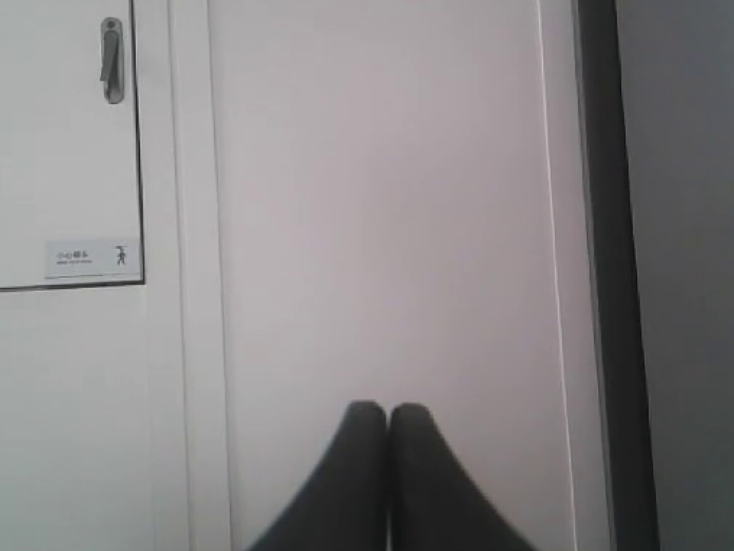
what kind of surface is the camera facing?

It's facing pale, flat upright panels, with a darker grey area on the right.

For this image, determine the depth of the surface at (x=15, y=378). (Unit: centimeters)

111.0 centimeters

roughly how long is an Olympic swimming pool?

50 metres

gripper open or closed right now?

Looks closed

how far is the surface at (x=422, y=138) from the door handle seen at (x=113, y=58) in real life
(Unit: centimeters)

49.2 centimeters

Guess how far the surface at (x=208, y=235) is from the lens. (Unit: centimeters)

112.3 centimeters

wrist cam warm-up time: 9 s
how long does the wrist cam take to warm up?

The wrist cam takes 9 s to warm up.

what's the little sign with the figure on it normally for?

Warning or informing people

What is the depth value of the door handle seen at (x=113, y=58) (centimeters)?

110.1 centimeters

